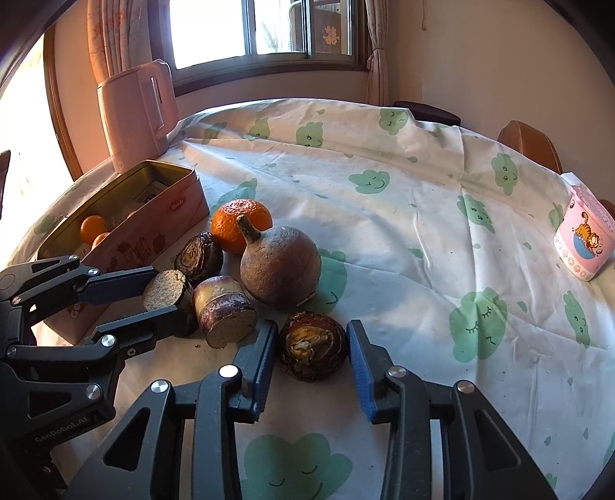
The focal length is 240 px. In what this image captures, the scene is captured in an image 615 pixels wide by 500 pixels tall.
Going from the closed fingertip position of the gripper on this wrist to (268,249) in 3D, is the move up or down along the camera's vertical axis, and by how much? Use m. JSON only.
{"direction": "up", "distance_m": 0.044}

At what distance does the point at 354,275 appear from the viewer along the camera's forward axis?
0.516 feet

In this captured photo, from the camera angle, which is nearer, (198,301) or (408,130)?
(198,301)

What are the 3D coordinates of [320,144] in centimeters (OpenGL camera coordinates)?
(1.5, 17.3, -30.7)

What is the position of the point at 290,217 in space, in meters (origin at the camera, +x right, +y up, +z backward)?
(-0.017, 0.040, -0.197)

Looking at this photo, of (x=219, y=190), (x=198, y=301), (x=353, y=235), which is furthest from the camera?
(x=219, y=190)

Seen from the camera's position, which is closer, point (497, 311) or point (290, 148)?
point (497, 311)

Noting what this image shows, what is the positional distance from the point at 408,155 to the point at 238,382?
0.31 metres

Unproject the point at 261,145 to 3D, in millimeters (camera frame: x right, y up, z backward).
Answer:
(-72, 177, -312)

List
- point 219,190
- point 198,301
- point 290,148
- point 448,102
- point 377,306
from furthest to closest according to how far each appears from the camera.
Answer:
point 448,102 > point 290,148 > point 219,190 > point 377,306 > point 198,301

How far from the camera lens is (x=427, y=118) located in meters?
1.40

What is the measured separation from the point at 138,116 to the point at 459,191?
0.54 meters

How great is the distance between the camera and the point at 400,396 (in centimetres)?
6.5

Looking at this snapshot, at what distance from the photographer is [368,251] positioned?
17.0 cm

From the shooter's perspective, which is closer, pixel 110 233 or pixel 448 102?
pixel 110 233

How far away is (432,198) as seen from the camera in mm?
222

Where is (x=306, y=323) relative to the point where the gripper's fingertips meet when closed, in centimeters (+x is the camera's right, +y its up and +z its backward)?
(-0.3, 0.8, 1.7)

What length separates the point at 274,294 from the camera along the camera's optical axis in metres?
0.12

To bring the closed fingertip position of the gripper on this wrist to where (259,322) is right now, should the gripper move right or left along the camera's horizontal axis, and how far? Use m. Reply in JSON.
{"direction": "left", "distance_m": 0.031}

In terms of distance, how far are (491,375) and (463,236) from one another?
0.409 ft

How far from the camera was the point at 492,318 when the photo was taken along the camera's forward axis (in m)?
0.12

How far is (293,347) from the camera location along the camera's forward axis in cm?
10.5

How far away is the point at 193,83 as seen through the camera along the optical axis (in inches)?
32.40

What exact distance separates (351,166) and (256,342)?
0.24m

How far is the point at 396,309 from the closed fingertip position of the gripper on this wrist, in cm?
5.4

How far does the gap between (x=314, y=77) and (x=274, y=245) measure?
180.0 cm

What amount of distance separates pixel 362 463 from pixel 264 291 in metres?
0.10
